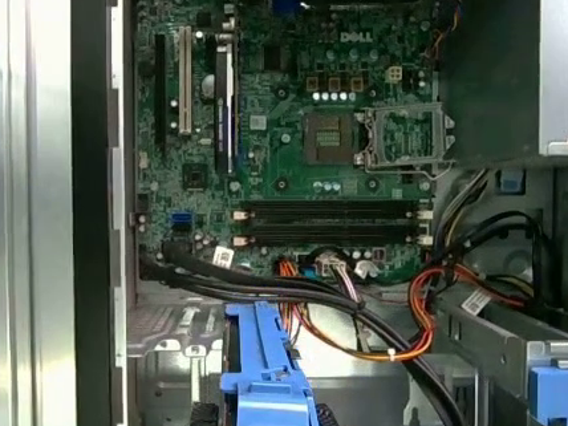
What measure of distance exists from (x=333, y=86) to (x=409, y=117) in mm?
68

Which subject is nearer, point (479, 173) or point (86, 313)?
point (86, 313)

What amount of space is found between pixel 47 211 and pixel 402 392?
347 millimetres

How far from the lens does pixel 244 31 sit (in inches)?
16.95

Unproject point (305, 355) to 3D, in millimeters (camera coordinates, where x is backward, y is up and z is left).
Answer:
(-459, -123, -18)

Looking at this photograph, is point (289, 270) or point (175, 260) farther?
point (289, 270)

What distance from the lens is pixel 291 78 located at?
43.4cm

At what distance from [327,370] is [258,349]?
290 millimetres

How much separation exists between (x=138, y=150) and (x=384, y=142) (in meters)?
0.202

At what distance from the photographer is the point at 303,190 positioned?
1.436ft

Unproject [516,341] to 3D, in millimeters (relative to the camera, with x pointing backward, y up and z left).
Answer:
(-318, -75, -135)

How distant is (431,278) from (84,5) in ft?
1.064

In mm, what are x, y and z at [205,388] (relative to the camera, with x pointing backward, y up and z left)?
(-303, -103, 46)

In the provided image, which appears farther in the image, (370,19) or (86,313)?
(370,19)

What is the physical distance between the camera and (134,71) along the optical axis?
0.424 metres

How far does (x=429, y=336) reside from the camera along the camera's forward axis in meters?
0.379

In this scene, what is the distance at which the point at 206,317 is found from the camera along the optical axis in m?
0.383

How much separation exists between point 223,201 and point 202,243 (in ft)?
0.129

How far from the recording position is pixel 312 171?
0.438m

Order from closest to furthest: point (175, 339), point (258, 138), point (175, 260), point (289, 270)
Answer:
point (175, 339) → point (175, 260) → point (289, 270) → point (258, 138)

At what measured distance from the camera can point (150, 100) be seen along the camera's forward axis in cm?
42.3

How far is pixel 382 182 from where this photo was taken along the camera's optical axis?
0.443m

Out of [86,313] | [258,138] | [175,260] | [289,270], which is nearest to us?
[86,313]
